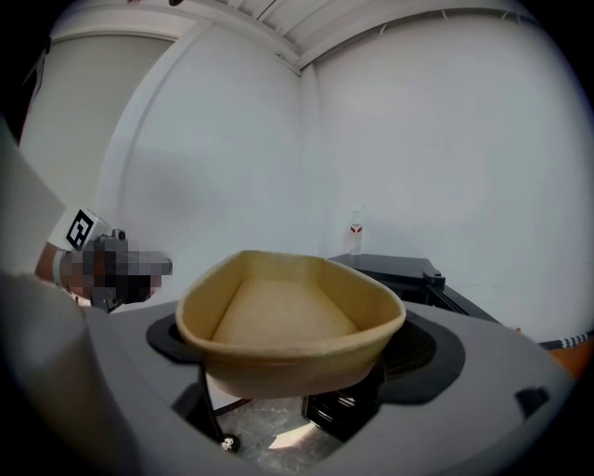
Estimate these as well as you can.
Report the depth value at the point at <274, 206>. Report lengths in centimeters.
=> Close to 77.3cm.
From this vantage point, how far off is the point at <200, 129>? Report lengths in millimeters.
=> The depth is 472mm.
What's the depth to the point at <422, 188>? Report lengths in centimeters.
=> That's 48.7cm.
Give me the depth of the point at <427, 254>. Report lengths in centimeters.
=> Looks like 48.3cm.
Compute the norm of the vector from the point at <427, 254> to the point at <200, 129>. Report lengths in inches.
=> Around 45.6in, point to point.
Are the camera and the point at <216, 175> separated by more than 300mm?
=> yes
